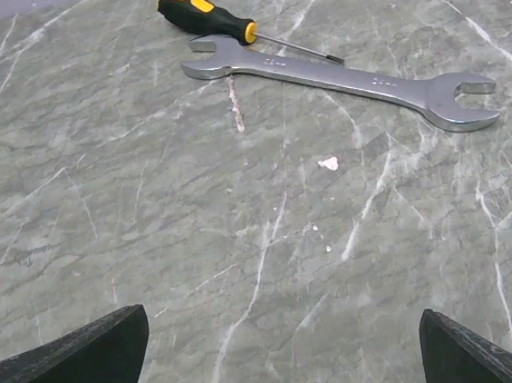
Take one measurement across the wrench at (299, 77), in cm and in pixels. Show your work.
Actual span ≈ 18.6 cm
Edges: (194, 61), (455, 101)
Span in the image = √((455 − 194)² + (101 − 61)²) = 264 px
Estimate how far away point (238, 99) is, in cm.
33.4
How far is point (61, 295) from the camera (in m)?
0.265
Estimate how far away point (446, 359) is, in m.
0.123
